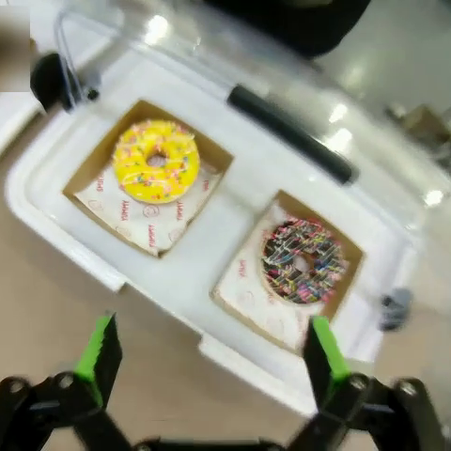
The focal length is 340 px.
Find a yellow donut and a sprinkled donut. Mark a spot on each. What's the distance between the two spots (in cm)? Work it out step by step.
Yellow donut: at (148, 183), depth ≈ 34.2 cm
Sprinkled donut: at (303, 239), depth ≈ 34.4 cm
Difference in the image plane ≈ 16.9 cm
Depth difference = 34.4 - 34.2 = 0.2 cm
Straight-line distance = sqrt(difference in the image plane^2 + depth difference^2) = sqrt(16.9^2 + 0.2^2) = 16.9 cm
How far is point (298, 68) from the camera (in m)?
0.27
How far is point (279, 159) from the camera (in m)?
0.41
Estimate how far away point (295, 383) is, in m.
0.34
